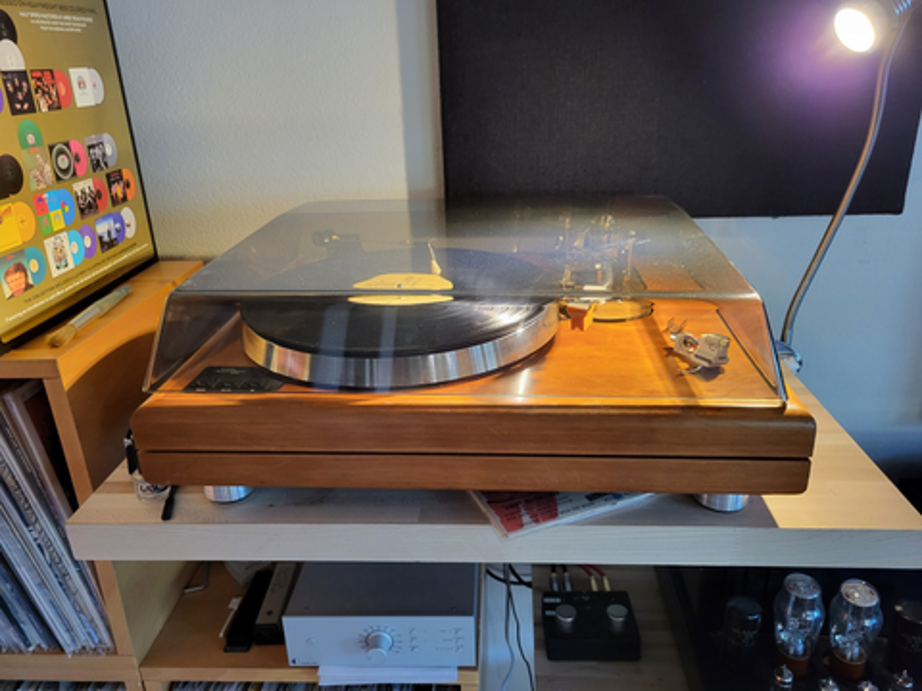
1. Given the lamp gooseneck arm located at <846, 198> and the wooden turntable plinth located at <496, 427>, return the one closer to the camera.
The wooden turntable plinth
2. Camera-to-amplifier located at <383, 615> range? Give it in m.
1.071 metres
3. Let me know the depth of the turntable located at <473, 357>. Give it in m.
0.887 metres
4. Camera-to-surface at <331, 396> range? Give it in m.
0.864 metres
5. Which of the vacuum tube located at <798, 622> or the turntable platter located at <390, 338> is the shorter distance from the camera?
The turntable platter
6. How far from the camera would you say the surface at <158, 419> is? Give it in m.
0.852 metres
